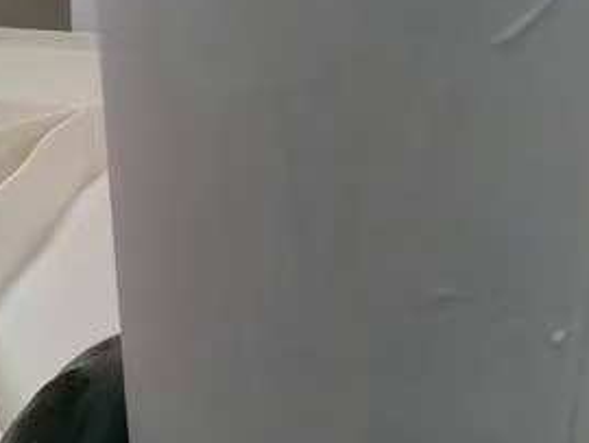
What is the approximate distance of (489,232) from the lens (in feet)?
0.18

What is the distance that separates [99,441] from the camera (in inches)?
2.56

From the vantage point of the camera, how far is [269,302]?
0.179ft

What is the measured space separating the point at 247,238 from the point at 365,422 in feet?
0.04

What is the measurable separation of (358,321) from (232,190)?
0.01 m

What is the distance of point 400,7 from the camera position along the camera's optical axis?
5.2 cm

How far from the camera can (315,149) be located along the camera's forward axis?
5.3 cm

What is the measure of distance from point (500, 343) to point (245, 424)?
17 millimetres

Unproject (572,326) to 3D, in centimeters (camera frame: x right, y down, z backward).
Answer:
(1.8, 0.7, -5.6)

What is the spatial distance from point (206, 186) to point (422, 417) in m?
0.02

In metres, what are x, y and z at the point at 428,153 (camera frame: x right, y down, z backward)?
(0.008, -0.004, -0.053)

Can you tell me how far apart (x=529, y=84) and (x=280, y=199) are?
16mm

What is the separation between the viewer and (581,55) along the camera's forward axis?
5.4cm

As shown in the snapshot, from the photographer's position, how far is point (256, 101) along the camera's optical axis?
5.4 cm

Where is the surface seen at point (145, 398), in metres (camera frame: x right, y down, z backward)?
(-0.011, 0.013, -0.062)

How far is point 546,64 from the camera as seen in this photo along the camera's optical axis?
53 mm

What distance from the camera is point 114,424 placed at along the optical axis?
68 millimetres
